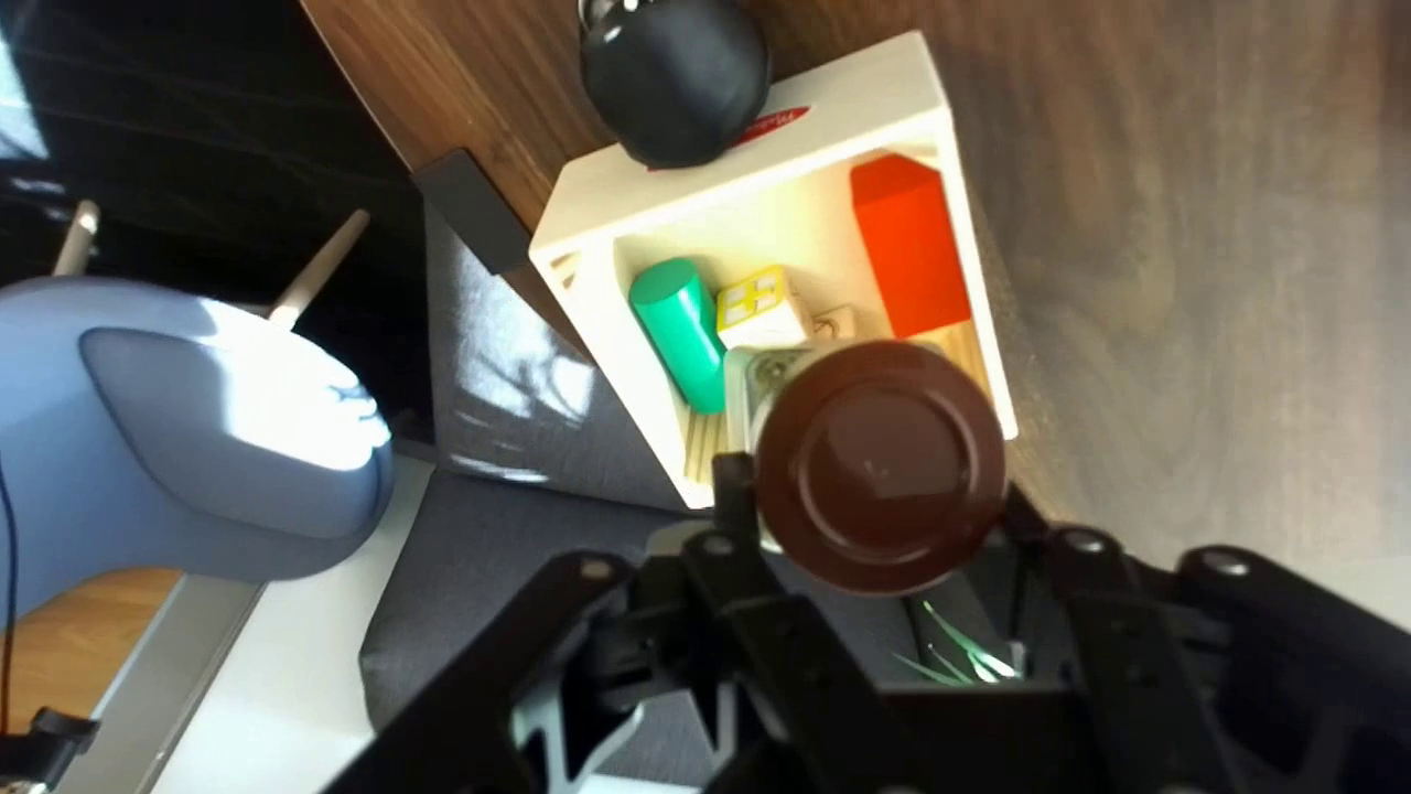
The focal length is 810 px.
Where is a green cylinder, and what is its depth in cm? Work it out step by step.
Location: (674, 304)
Edge pixels: (659, 354), (715, 323)
Span in pixels = sqrt((715 - 659)**2 + (354 - 323)**2) = 64 px
Real span ~ 2.5 cm
Depth = focal length * real span / span in pixels = 810 * 2.5 / 64 = 31.6 cm
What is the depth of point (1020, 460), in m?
0.394
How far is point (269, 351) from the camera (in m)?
1.269
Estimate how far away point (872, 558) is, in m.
0.140
